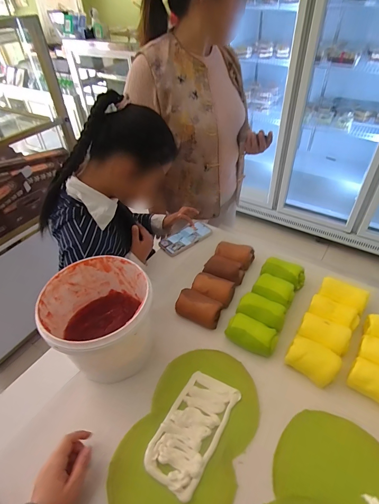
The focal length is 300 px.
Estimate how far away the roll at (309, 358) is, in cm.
60.6
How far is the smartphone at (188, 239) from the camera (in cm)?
94.4
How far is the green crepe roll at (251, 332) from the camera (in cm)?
66.0
